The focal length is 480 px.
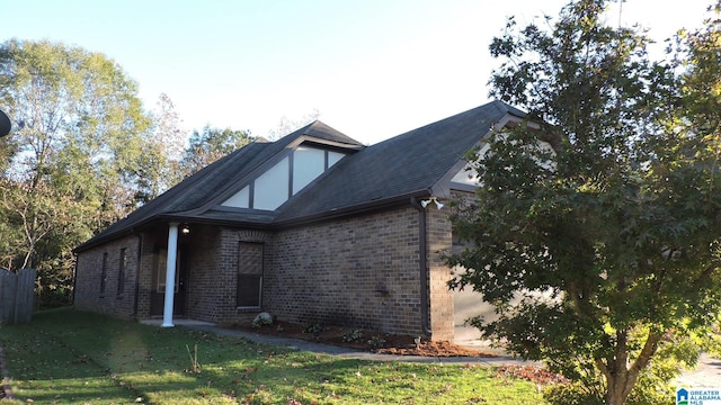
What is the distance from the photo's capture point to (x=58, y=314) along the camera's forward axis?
19156 millimetres

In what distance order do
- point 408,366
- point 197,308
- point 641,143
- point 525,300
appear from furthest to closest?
point 197,308 → point 408,366 → point 525,300 → point 641,143

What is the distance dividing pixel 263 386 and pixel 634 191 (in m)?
4.58

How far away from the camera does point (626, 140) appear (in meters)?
4.03

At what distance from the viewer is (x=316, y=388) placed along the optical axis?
229 inches

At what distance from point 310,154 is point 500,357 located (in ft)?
31.4

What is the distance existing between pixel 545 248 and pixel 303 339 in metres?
7.16

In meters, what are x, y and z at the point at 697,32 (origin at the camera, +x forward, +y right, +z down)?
(3.92, 2.74, -1.39)

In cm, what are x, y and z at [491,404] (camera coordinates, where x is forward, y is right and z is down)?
(522, 142, 219)

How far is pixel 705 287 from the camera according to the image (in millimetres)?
3459

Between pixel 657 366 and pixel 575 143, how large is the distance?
2.23 meters

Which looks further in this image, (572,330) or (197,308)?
(197,308)

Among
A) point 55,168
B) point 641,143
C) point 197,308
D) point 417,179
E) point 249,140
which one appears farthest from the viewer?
point 249,140

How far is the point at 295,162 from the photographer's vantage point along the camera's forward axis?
50.4 ft

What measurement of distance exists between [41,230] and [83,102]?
27.7 ft

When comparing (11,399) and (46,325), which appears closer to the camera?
(11,399)

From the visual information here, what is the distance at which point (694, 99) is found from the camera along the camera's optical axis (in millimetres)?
3537

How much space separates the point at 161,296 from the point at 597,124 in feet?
46.3

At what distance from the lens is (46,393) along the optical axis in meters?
5.76

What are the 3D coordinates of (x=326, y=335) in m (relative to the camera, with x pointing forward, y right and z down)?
(10.44, -0.74, 2.89)

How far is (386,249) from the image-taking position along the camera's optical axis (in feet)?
33.9

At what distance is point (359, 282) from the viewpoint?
35.6 ft

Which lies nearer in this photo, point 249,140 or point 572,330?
point 572,330
